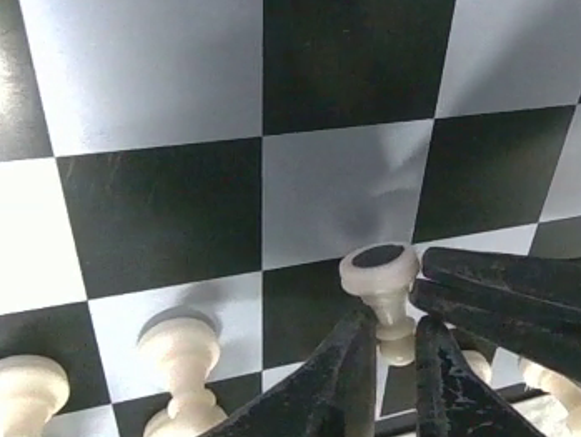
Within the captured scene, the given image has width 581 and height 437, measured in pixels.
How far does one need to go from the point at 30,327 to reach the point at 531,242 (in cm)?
10.5

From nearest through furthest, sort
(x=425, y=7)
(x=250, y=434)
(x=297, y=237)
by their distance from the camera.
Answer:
(x=250, y=434)
(x=425, y=7)
(x=297, y=237)

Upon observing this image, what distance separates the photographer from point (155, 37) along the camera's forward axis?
0.108 metres

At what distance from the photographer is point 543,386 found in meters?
0.187

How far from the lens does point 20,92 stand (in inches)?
4.30

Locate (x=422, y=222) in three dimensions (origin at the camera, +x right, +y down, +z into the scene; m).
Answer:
(0.027, 0.001, 0.147)

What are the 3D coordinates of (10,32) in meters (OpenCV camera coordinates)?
(-0.036, -0.024, 0.103)

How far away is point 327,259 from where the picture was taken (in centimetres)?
14.6

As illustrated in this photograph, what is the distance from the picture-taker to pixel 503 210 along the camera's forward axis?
0.151m

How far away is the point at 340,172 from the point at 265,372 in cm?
5.6

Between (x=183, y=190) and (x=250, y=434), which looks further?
(x=183, y=190)

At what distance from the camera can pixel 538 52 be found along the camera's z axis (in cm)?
12.5

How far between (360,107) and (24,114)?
0.168 feet

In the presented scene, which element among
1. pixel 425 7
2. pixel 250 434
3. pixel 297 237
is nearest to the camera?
pixel 250 434

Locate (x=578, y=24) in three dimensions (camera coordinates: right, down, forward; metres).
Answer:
(0.052, -0.035, 0.123)

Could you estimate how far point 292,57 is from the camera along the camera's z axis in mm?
115

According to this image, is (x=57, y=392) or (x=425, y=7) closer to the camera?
(x=425, y=7)

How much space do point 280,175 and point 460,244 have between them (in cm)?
4.7

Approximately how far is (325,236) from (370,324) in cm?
2.1

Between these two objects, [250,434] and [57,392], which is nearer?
[250,434]

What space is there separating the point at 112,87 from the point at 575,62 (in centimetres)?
8.1

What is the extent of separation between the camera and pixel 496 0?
117 mm

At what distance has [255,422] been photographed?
0.088 meters
